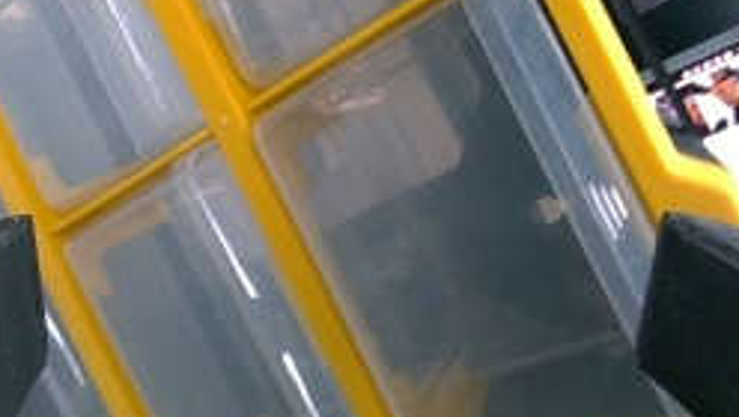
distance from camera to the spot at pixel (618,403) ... 0.167 meters
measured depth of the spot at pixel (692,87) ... 1.624 meters
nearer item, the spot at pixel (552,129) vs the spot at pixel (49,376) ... the spot at pixel (552,129)
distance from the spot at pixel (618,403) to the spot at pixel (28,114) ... 0.205 meters
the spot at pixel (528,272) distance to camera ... 0.168 meters
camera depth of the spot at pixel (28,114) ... 0.217 meters
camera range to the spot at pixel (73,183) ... 0.216 meters
